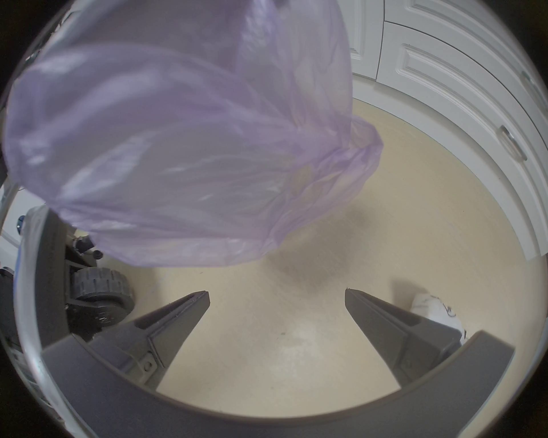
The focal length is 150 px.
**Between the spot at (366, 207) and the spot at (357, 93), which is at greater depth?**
the spot at (357, 93)

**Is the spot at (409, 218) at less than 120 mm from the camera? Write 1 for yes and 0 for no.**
0

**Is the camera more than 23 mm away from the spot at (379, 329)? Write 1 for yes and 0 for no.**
1

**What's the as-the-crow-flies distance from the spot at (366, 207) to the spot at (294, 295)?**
172 mm

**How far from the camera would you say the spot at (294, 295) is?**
180 mm

